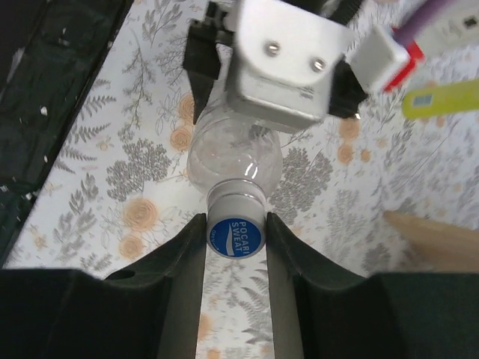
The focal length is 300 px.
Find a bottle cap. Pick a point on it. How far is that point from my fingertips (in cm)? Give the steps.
Where the fingertips would meet: pixel (237, 220), depth ≈ 14.9 cm
Bottle cap: pixel (236, 201), depth ≈ 13.7 cm
Forward = object depth − fingertip depth = 13.7 − 14.9 = -1.2 cm
Right of the fingertips ≈ 0.0 cm
Down from the fingertips ≈ -1.0 cm
Distance = √(forward² + right² + down²) = √((-1.2)² + 0.0² + (-1.0)²) = 1.6 cm
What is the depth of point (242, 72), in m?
0.111
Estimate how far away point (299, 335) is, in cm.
6.7
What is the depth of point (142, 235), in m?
0.362
